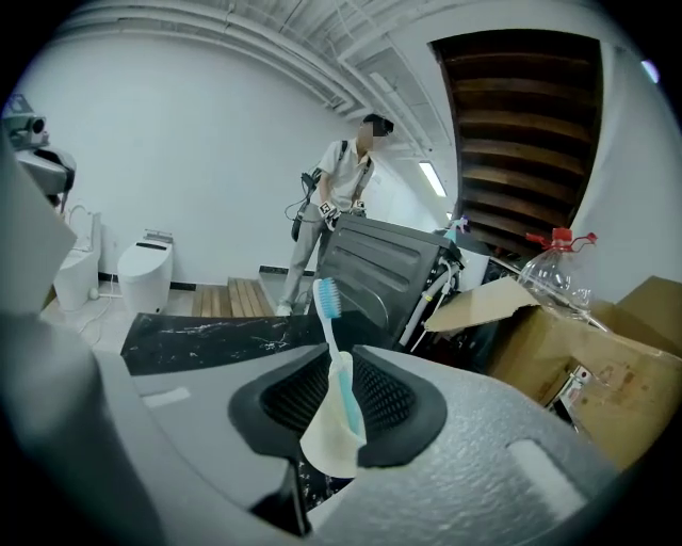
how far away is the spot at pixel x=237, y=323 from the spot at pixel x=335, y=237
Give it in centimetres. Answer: 59.3
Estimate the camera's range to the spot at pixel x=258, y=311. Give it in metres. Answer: 1.292
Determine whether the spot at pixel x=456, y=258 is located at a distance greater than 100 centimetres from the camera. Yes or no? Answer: no
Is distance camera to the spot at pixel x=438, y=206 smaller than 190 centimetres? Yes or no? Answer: no
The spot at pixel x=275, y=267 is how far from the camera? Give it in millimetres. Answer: 1891
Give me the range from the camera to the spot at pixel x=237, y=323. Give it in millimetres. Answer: 239
